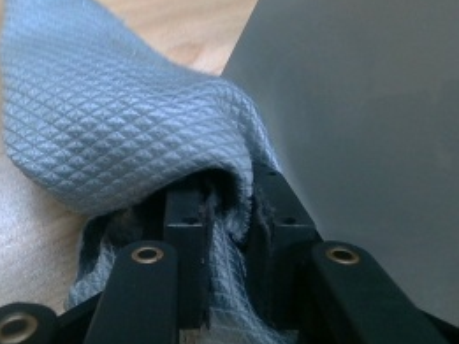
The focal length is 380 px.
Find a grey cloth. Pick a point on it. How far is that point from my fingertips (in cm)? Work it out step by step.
Where the fingertips would meet: at (218, 199), depth ≈ 11.4 cm
Grey cloth: at (123, 121), depth ≈ 8.5 cm
Forward = object depth − fingertip depth = 8.5 − 11.4 = -2.9 cm
Right of the fingertips ≈ -2.3 cm
Down from the fingertips ≈ -1.9 cm
Distance = √(forward² + right² + down²) = √((-2.9)² + (-2.3)² + (-1.9)²) = 4.2 cm
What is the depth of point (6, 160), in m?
0.119
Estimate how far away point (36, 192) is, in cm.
11.7
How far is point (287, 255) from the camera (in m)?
0.077
